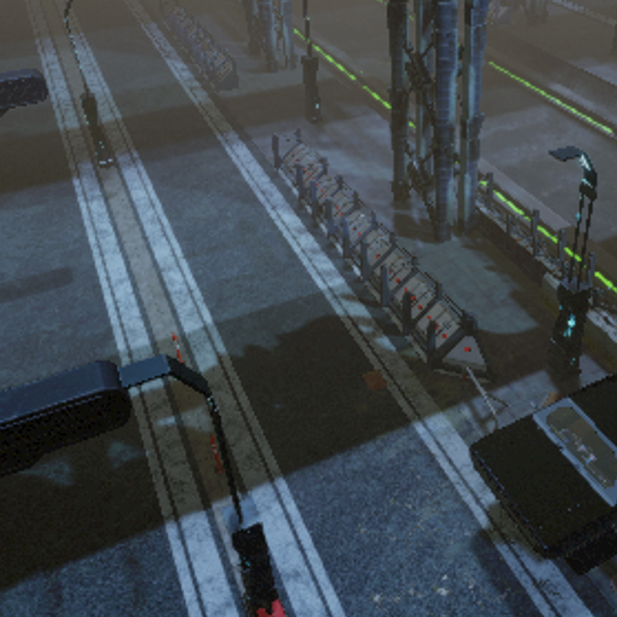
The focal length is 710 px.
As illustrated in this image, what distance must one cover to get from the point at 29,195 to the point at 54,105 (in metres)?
7.56

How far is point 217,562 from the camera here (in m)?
13.0

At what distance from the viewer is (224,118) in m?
27.6

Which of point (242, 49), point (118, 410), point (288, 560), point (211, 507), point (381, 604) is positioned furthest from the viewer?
point (242, 49)

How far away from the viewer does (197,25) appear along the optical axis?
111 ft

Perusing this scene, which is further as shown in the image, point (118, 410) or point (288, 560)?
point (288, 560)

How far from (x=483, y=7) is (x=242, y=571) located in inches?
511

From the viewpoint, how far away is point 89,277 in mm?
20052

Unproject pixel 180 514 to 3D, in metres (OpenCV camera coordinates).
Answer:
(-2.22, 3.71, 13.82)

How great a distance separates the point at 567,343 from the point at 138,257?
12.0 m

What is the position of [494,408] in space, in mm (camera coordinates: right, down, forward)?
(4005, 2091, 14823)

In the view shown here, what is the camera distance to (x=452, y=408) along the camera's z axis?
1497 cm

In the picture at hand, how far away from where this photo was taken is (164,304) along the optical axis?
61.6 feet

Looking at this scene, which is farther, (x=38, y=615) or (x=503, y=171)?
(x=503, y=171)

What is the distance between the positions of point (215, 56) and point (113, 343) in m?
18.0

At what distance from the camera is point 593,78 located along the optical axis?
28557 mm

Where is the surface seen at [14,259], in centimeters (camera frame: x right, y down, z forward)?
(-795, -145, 2106)

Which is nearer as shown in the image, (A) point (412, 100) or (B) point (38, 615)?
(B) point (38, 615)

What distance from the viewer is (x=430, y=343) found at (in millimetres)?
15493

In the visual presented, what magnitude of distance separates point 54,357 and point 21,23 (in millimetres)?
28388

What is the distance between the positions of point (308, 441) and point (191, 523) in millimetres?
2660

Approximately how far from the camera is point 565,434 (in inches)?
473

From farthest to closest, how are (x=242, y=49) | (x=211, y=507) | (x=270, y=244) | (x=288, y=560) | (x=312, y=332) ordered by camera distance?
(x=242, y=49) → (x=270, y=244) → (x=312, y=332) → (x=211, y=507) → (x=288, y=560)
